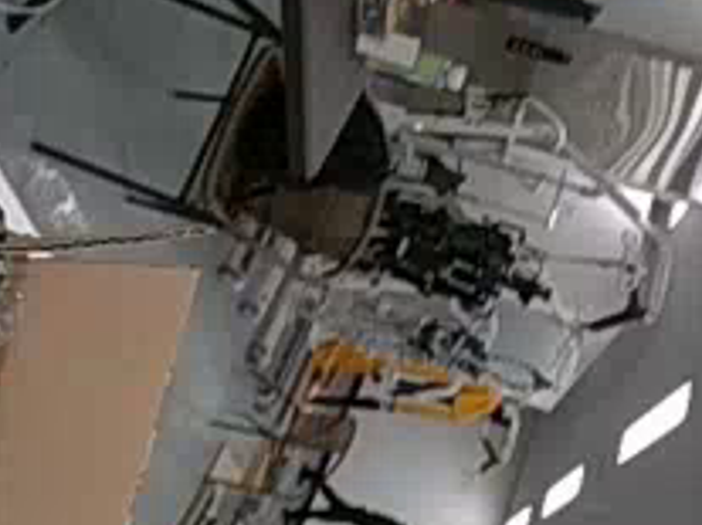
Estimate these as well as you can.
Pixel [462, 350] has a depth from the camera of 161.3in.
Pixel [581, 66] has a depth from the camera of 173.0in.
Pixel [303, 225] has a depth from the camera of 82.6in.
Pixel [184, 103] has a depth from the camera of 99.6in.
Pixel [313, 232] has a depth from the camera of 82.6in.
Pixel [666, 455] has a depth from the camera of 210.7in.
